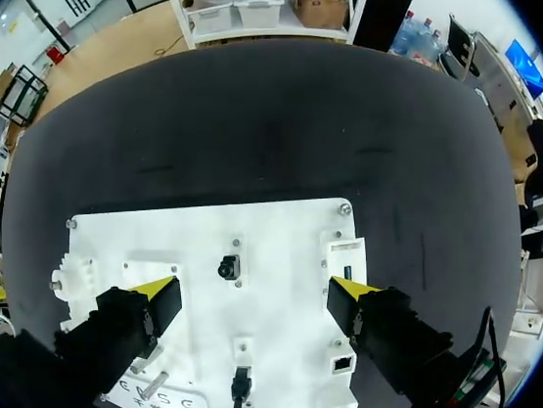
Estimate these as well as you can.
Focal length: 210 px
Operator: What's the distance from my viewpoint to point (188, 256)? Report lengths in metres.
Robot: 0.149 m
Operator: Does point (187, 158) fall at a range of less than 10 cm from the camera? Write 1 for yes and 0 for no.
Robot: 0
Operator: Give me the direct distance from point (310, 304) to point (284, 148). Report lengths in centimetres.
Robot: 13.0 cm
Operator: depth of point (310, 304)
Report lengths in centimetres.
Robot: 14.1 cm
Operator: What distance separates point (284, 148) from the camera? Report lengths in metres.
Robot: 0.174 m
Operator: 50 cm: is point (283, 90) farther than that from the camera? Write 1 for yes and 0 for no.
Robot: 0
